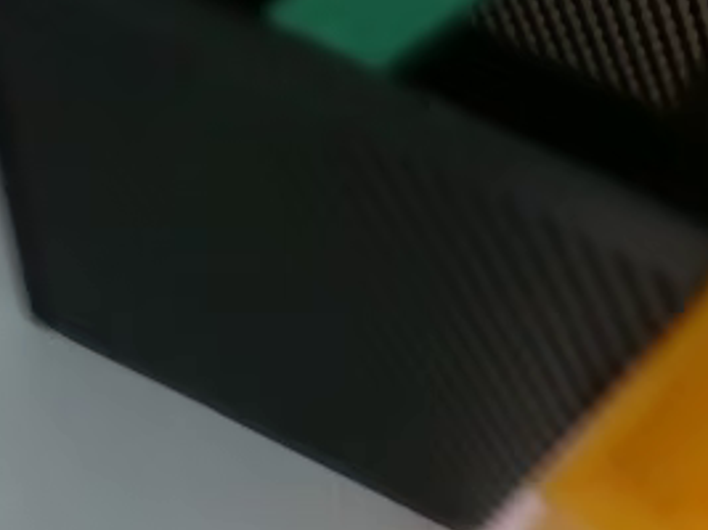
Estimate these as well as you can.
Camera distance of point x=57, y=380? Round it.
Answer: About 22 centimetres.
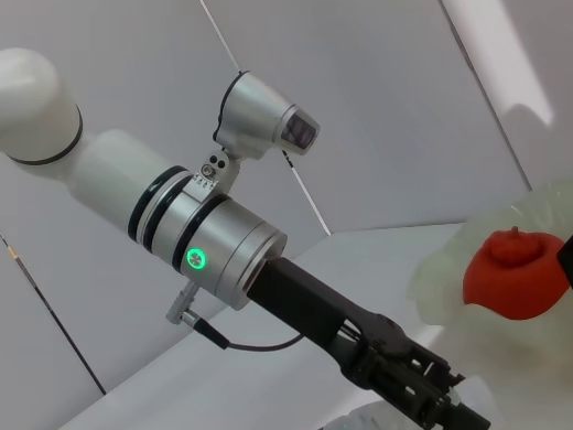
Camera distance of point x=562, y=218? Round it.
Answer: About 57 centimetres.
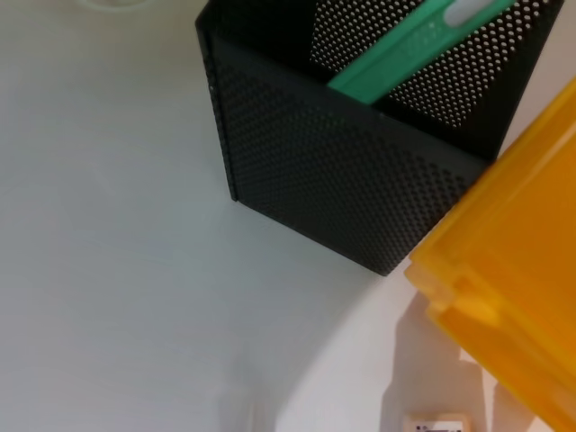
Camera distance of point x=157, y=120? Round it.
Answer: About 23 centimetres.
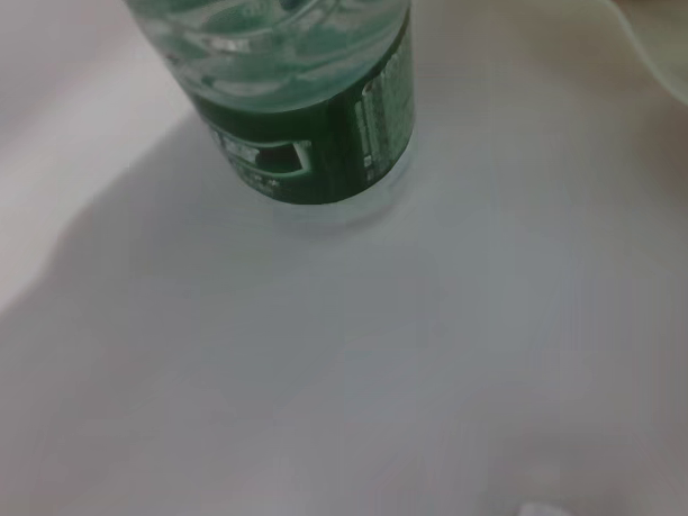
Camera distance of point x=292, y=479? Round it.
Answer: About 20 centimetres.
